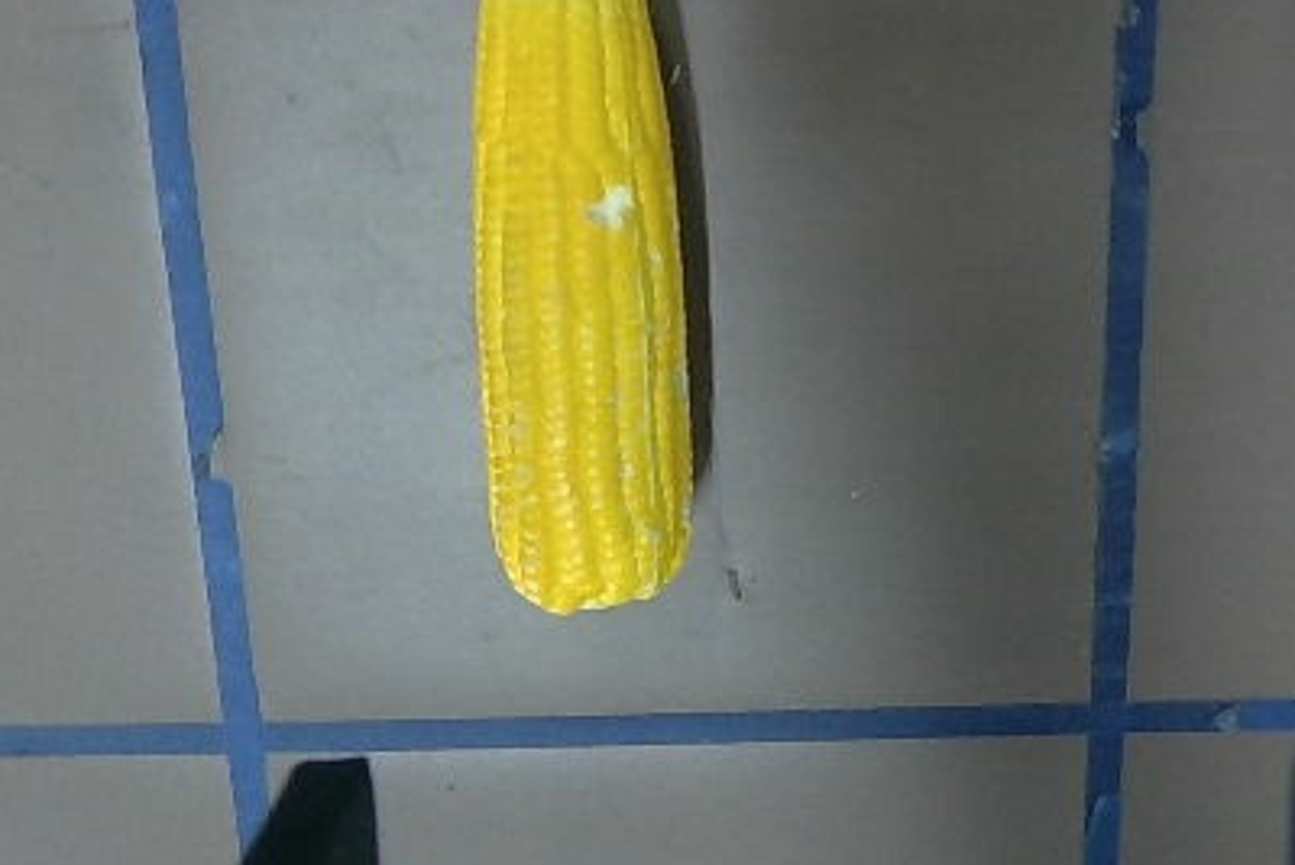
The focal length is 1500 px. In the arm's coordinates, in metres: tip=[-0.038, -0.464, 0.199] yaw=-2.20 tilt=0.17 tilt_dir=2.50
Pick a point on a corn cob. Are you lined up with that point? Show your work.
Corn cob: at (577, 238)
Where the gripper would land: (755, 239)
Gap right in the picture ≈ -0.041 m
Gap up in the picture ≈ 0.010 m
Picture right, in the arm's axes = (cos(yaw), sin(yaw)) = (cos(-2.20), sin(-2.20)) = (-0.589, -0.808)
Picture up, in the arm's axes = (-sin(yaw), cos(yaw)) = (0.808, -0.589)
Move = gap right * picture right + gap up * picture up = -0.041 * (-0.589, -0.808) + 0.010 * (0.808, -0.589) = (0.032, 0.027) m
New position = tip + move = (-0.038, -0.464) + (0.032, 0.027) = (-0.006, -0.437) m
Length of the move = sqrt(0.032^2 + 0.027^2) = 0.042 m
Lined up (within 0.02 m)? 0.042 >= 0.02, so no
